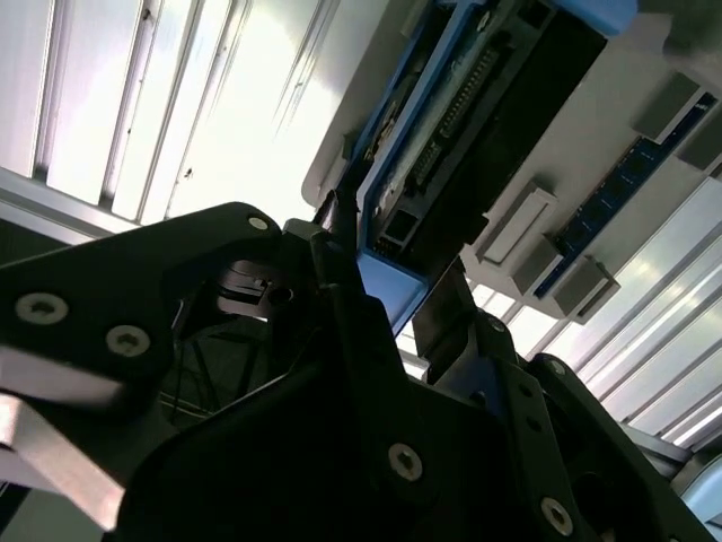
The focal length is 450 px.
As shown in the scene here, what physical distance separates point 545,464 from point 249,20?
0.24 metres

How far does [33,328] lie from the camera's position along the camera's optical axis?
0.192 feet

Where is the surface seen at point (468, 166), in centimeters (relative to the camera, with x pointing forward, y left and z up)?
(10.6, -2.6, 2.4)

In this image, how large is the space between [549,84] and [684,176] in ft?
0.74

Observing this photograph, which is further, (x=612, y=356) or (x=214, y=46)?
(x=612, y=356)

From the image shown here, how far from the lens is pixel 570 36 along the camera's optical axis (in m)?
0.09

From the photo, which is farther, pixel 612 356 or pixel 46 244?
pixel 612 356

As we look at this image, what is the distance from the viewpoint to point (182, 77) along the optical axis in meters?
0.24

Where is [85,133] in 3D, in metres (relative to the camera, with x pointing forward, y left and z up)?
(0.255, 0.158, 0.078)

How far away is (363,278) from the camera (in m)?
0.12

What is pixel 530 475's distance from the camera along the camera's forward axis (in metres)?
0.07

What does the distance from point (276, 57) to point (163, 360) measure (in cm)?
21.3

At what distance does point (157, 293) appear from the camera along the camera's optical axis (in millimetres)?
74

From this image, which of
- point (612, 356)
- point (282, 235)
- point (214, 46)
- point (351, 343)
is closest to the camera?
point (351, 343)

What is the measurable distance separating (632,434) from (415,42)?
371 millimetres

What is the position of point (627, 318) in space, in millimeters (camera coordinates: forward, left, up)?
(324, -196, -36)

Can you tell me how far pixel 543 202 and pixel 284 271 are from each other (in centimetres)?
20.2

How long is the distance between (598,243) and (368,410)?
0.27 meters

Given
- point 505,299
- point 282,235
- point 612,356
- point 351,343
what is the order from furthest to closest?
point 612,356 → point 505,299 → point 282,235 → point 351,343

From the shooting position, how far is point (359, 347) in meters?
0.08

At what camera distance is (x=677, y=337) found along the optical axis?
0.33 metres

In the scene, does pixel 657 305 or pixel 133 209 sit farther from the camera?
pixel 657 305

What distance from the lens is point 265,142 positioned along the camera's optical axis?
0.26 metres
